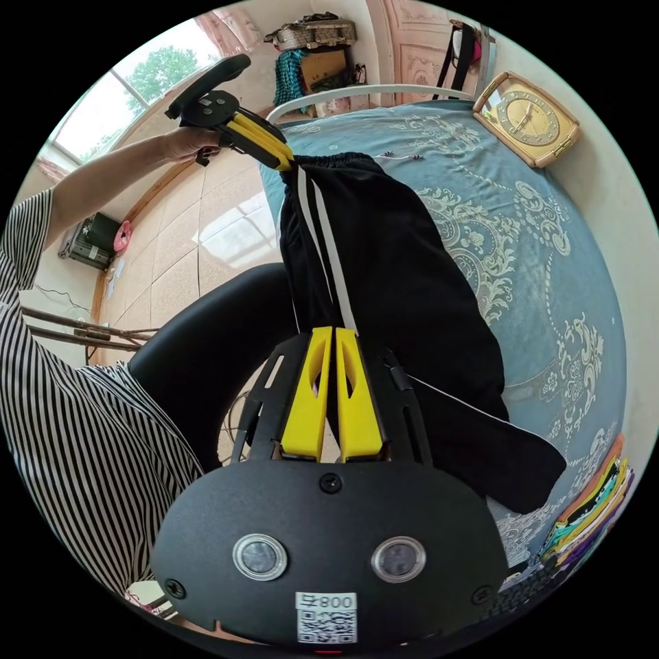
I want to know how far the surface at x=294, y=311 is from the camera. Give it in m. Answer in JSON.

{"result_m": 0.35}

Depth estimate for the surface at x=245, y=177, please. Give it in m. Answer in JSON.

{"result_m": 1.33}

Find the real distance, not the image one, between the surface at x=245, y=177 and the surface at x=244, y=312. Give it in m. Answer in JSON.

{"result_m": 1.86}

Find the distance between the surface at x=463, y=260 and the surface at x=169, y=274. Give it in m. Answer in JSON.

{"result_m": 2.04}

So how far away from us is the surface at x=207, y=206 in this picture (m)? Answer in JSON.

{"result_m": 1.36}

how far apart the surface at x=207, y=206 and the surface at x=206, y=261
Give it in m. Answer in JSON.

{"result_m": 0.69}

